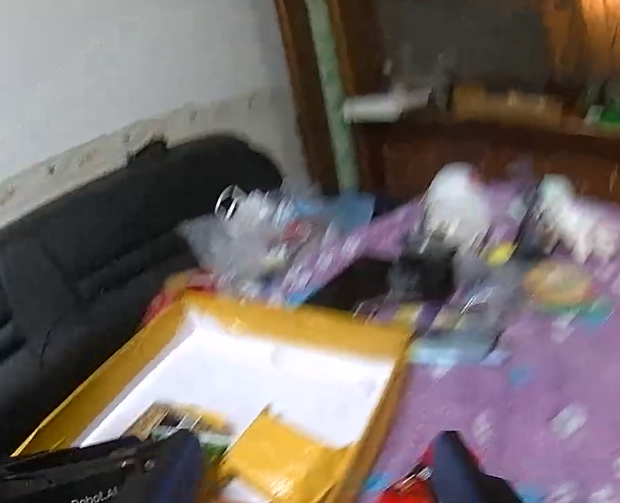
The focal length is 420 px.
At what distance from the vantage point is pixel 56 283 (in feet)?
3.208

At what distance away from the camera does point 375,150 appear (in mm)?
1472

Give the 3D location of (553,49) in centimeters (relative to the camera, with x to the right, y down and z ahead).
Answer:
(75.6, -68.5, 107.3)

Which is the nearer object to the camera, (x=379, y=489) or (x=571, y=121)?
(x=379, y=489)

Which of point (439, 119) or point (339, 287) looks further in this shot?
point (439, 119)

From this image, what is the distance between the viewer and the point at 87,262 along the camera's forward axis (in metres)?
1.054

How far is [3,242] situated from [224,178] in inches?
29.18

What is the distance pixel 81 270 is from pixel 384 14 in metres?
1.392

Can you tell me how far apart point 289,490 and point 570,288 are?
1.102 feet

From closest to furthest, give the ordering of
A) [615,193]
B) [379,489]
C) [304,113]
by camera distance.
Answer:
[379,489] < [615,193] < [304,113]

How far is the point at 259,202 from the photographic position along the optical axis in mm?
1305

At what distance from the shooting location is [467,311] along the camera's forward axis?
1.171ft

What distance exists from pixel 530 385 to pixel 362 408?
13.4cm

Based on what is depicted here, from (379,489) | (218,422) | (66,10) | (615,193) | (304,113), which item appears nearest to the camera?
(379,489)

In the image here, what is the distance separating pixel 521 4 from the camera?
3.552ft

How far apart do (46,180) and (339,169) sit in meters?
1.174

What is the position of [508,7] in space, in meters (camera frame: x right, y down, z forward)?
(0.639, -0.847, 1.118)

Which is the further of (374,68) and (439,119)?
(374,68)

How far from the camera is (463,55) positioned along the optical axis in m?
1.302

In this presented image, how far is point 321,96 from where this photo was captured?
1690 mm

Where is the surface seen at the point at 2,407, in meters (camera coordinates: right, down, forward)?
(-0.776, 0.349, 0.791)

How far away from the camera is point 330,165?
180.5cm

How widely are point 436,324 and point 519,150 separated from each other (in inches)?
36.93
